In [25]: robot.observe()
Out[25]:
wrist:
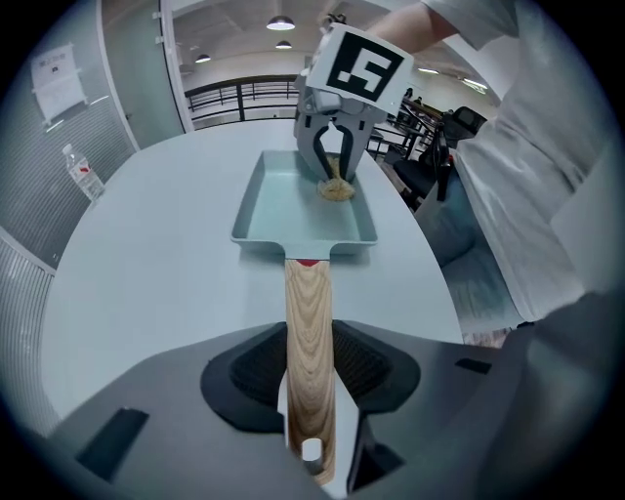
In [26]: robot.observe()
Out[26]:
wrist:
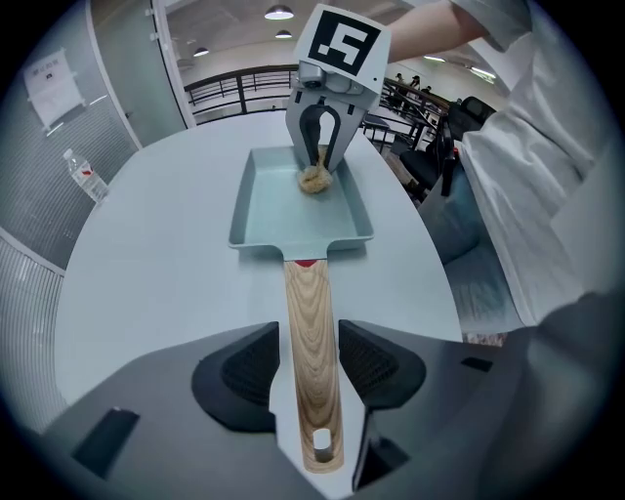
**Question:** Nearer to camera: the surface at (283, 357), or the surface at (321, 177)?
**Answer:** the surface at (283, 357)

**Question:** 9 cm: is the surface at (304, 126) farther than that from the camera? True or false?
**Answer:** true

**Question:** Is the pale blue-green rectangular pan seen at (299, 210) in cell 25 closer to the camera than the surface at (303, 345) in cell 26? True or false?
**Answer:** false

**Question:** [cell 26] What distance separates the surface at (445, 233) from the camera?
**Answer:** 28.3 cm

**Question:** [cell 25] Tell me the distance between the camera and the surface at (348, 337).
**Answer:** 8.0 cm

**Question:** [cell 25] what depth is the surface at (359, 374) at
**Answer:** 6.2 cm

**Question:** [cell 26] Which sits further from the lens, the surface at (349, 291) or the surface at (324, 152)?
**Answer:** the surface at (324, 152)

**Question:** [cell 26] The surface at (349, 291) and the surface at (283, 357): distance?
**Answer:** 9.9 cm

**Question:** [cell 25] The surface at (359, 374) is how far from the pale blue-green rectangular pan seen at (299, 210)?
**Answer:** 19.8 cm

